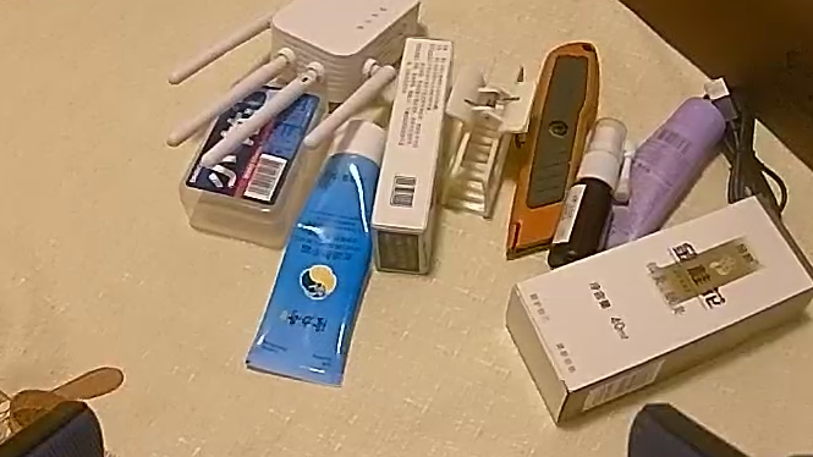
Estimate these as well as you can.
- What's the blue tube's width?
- About 4 centimeters.
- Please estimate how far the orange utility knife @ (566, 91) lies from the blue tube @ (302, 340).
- About 20 centimeters.
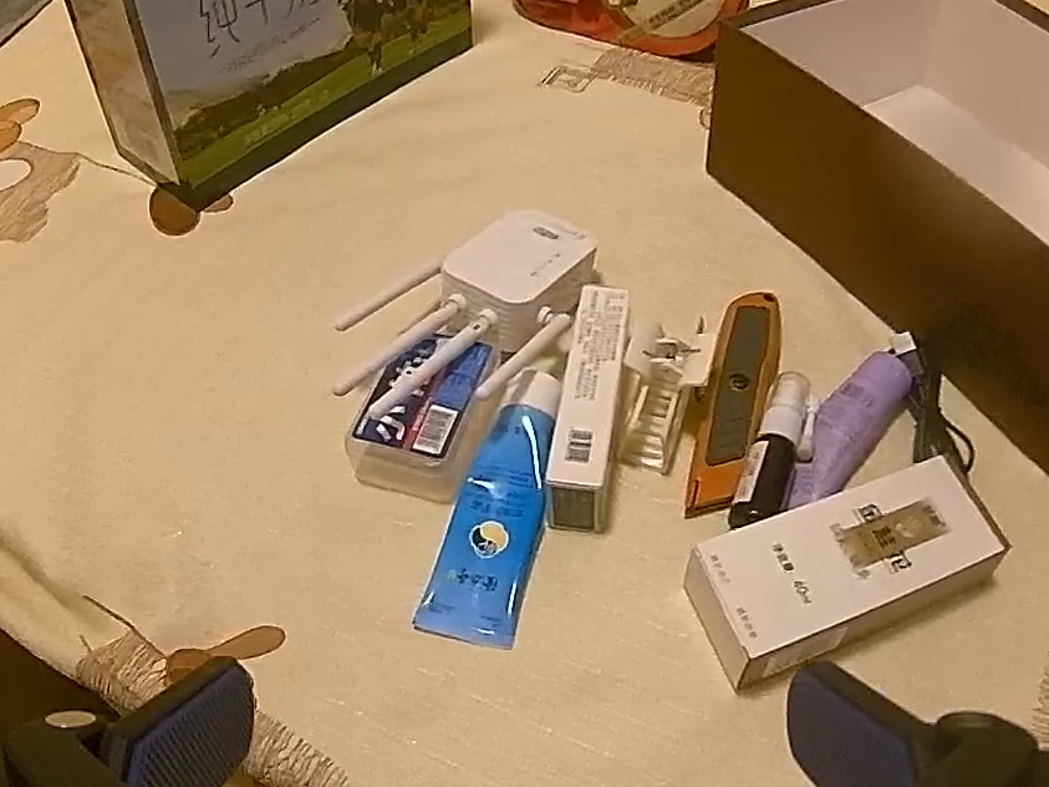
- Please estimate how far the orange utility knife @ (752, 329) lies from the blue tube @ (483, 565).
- About 20 centimeters.
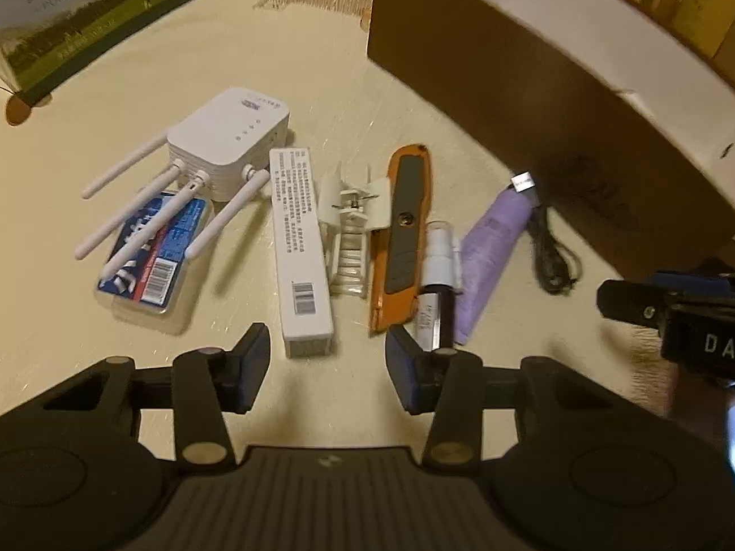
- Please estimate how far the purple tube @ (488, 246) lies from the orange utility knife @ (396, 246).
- About 6 centimeters.
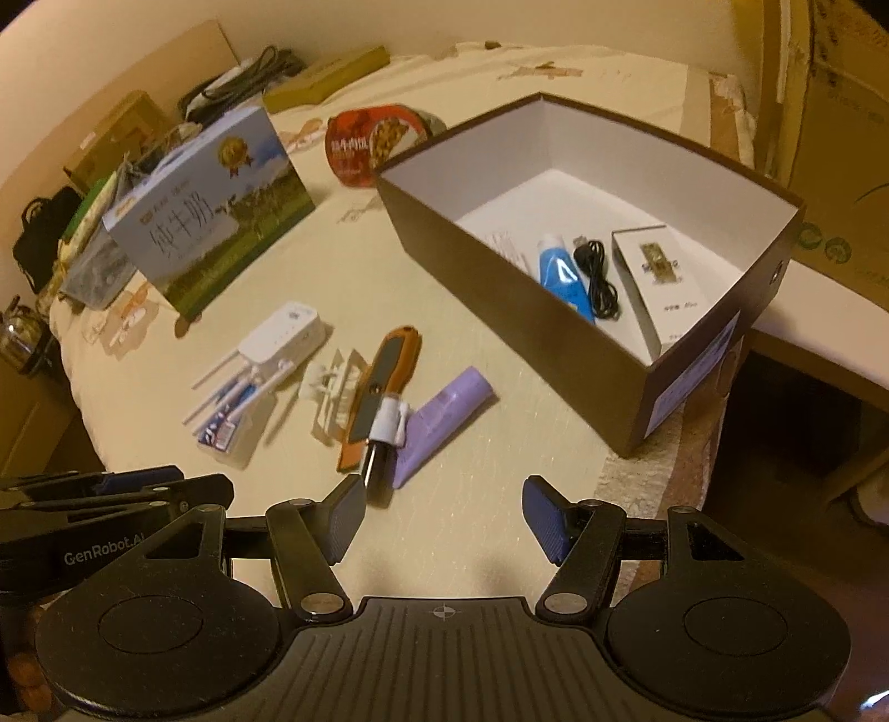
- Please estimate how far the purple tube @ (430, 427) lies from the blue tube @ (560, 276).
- About 18 centimeters.
